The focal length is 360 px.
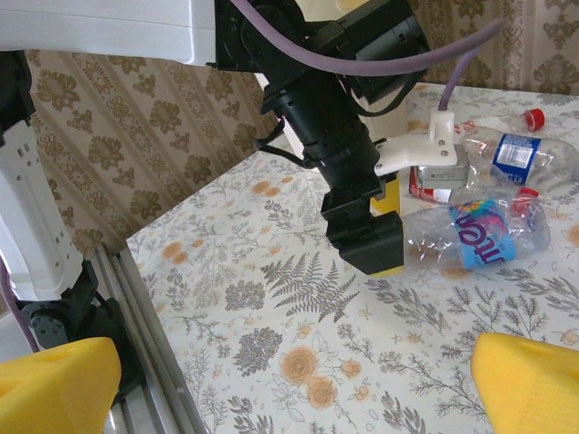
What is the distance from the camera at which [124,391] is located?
0.431 metres

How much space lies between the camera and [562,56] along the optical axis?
1.805 ft

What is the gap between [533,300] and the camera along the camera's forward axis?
341 millimetres

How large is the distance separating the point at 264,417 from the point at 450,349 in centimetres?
19.4

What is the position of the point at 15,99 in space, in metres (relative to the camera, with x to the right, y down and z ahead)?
(-0.241, -0.104, 0.311)

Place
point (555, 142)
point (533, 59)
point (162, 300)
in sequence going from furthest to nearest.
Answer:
point (533, 59), point (162, 300), point (555, 142)

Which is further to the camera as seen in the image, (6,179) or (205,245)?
(205,245)

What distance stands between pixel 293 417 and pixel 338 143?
26.2cm

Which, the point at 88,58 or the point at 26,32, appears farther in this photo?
the point at 88,58

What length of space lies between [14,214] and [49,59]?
0.419 metres

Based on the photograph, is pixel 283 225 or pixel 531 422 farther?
pixel 283 225

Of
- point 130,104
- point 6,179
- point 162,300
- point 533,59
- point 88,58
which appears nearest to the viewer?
point 6,179

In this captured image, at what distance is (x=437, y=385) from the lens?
0.317 m

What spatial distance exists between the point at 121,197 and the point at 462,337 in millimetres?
693

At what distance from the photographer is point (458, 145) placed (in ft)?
1.028

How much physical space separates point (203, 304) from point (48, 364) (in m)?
0.449

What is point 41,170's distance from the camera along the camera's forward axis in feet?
1.170

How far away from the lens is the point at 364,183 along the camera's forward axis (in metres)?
0.317

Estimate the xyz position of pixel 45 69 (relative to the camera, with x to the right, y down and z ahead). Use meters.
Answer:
(-0.428, -0.257, 0.619)

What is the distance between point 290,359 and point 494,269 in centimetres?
24.2

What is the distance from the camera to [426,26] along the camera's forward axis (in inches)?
27.60

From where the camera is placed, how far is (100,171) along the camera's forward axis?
0.721 metres

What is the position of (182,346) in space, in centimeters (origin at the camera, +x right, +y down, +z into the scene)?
(-14.0, 16.9, 46.3)
